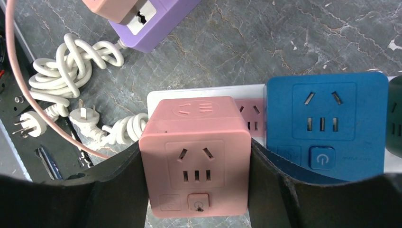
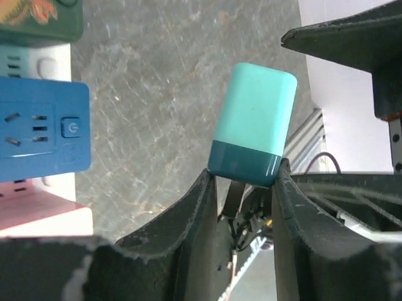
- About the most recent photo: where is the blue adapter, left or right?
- Left.
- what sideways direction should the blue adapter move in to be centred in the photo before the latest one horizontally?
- Left.
